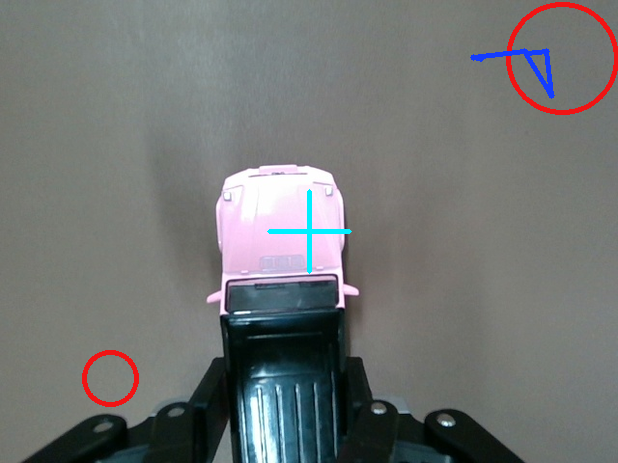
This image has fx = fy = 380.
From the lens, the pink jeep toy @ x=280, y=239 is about 149 mm away.
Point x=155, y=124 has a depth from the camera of 164 mm.
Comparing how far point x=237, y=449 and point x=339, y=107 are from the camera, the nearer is point x=237, y=449.
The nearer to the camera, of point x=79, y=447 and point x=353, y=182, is point x=79, y=447.
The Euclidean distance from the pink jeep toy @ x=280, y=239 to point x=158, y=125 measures 76 mm.
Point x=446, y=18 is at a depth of 165 mm.
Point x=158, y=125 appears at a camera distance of 164 mm.
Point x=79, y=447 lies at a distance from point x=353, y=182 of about 135 mm.
